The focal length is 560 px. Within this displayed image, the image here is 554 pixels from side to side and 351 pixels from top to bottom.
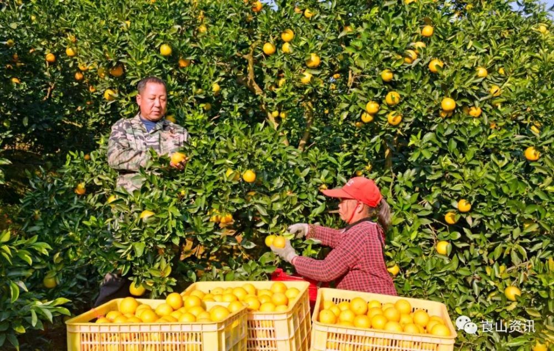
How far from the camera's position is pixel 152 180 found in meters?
3.06

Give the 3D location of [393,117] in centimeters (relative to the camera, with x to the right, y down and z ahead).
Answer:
(77, -39, 368)

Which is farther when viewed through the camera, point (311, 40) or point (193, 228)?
point (311, 40)

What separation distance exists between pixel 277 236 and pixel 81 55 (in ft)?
7.44

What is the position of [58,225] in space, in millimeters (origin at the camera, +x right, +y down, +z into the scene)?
(-1315, 298, 3354)

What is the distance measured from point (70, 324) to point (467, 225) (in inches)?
105

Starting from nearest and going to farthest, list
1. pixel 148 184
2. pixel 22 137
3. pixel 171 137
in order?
pixel 148 184 → pixel 171 137 → pixel 22 137

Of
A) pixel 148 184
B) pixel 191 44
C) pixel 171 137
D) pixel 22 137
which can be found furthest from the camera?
pixel 22 137

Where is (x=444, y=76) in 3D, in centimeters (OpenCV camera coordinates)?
(106, -63, 354)

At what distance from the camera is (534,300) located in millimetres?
3271

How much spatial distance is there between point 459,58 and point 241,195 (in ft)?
5.40

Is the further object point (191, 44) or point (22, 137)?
point (22, 137)

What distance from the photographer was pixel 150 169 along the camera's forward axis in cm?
329

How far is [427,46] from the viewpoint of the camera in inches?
145

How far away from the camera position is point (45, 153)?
18.8 feet

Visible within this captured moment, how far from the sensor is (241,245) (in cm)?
361

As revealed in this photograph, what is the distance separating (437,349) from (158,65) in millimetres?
2858

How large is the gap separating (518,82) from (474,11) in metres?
1.79

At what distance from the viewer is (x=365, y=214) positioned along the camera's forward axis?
3170mm

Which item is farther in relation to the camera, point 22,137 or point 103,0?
point 22,137

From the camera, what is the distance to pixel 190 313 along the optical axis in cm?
246

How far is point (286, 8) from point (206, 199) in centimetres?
193

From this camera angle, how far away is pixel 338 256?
2986mm
